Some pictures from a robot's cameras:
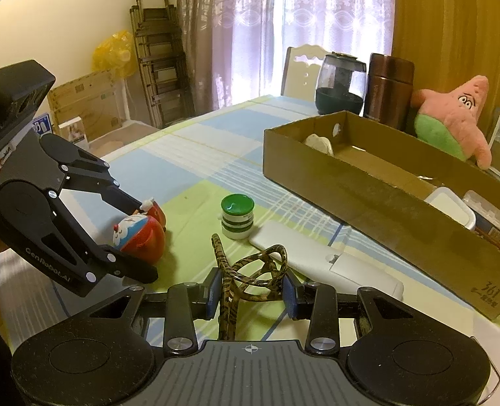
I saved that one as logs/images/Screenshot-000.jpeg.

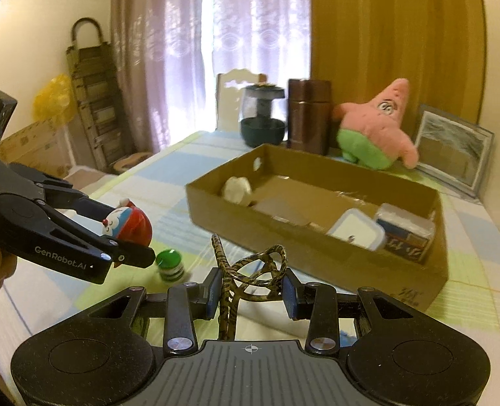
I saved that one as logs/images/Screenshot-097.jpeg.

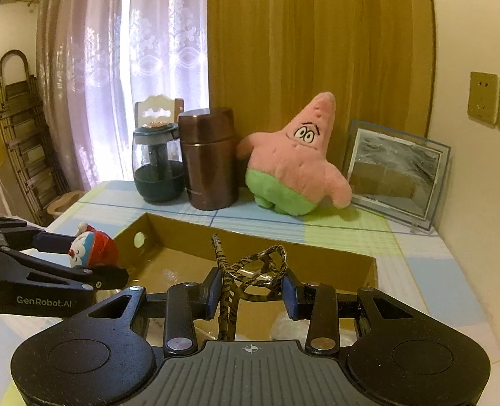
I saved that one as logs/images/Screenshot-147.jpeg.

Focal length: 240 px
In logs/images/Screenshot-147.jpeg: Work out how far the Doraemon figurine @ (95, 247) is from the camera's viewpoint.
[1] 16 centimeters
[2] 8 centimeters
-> [1] 16 centimeters
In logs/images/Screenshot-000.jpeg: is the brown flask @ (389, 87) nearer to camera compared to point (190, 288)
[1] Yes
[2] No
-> [2] No
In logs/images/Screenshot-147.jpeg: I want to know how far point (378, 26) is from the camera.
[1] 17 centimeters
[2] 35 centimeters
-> [2] 35 centimeters
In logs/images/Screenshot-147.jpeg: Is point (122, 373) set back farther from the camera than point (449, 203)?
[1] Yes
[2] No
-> [2] No
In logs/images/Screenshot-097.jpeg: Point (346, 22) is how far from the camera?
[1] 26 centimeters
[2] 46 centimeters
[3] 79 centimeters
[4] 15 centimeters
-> [2] 46 centimeters
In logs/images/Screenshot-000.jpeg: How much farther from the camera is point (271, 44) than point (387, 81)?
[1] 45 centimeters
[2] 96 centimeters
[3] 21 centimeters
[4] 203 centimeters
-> [2] 96 centimeters
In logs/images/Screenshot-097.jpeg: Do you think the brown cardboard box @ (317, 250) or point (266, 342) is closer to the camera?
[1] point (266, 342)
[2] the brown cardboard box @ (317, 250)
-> [1] point (266, 342)
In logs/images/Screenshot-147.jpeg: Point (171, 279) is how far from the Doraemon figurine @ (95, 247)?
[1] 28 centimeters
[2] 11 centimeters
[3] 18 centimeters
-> [3] 18 centimeters
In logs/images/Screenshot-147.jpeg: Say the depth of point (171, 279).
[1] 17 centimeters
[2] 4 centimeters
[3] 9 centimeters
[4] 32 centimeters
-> [4] 32 centimeters
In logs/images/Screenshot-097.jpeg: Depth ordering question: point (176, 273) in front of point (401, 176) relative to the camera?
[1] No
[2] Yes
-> [2] Yes
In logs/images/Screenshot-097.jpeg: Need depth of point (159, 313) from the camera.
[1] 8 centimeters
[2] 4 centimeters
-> [1] 8 centimeters
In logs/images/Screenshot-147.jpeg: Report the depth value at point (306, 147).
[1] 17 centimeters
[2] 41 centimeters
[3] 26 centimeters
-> [2] 41 centimeters
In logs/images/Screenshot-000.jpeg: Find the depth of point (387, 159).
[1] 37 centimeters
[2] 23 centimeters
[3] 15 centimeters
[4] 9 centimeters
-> [1] 37 centimeters
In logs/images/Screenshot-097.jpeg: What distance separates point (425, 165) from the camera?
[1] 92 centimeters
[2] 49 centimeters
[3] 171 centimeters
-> [2] 49 centimeters
